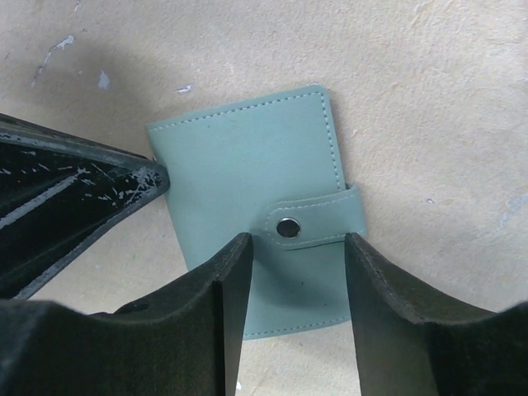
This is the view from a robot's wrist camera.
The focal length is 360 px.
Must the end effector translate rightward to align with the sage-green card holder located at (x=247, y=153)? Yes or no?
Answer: No
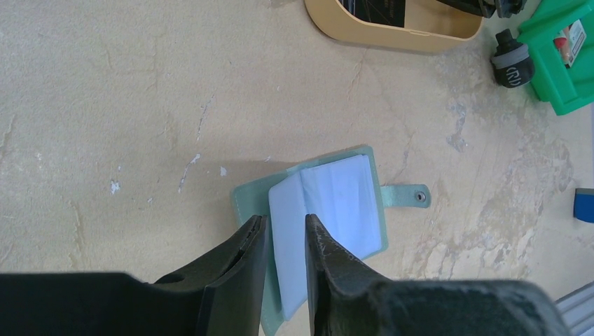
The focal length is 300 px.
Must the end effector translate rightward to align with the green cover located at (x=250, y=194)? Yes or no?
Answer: No
